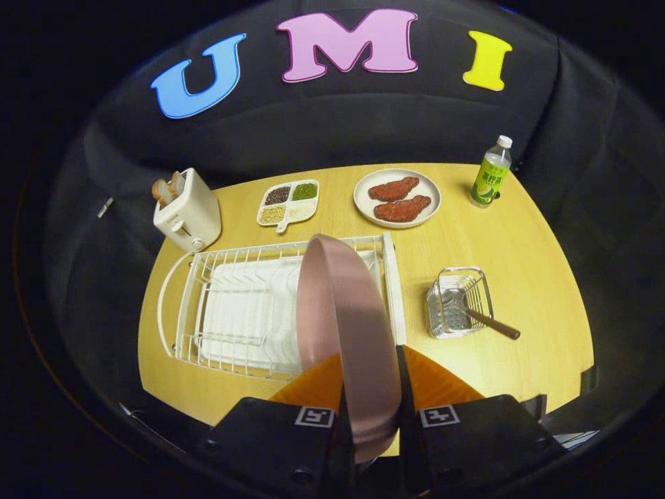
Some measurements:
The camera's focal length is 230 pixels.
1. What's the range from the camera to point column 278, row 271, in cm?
42.8
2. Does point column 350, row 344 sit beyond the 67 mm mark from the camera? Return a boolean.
true
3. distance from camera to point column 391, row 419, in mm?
67
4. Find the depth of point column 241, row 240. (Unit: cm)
52.3
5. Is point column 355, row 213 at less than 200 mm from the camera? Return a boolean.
false
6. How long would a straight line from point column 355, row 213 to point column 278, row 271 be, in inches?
8.7
